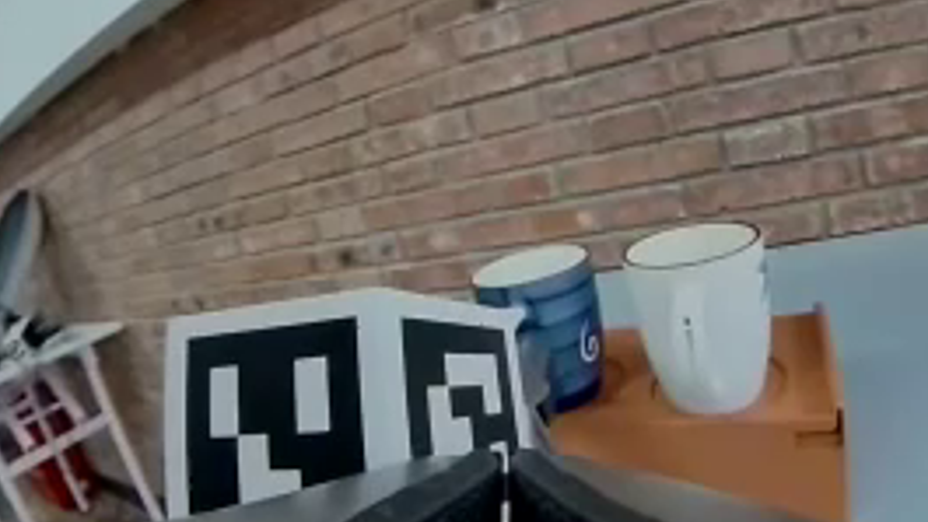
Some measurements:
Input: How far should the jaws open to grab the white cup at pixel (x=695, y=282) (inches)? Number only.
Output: 2.7
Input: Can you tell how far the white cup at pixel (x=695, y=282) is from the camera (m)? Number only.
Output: 0.251
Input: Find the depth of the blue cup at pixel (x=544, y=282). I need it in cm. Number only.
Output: 30.3
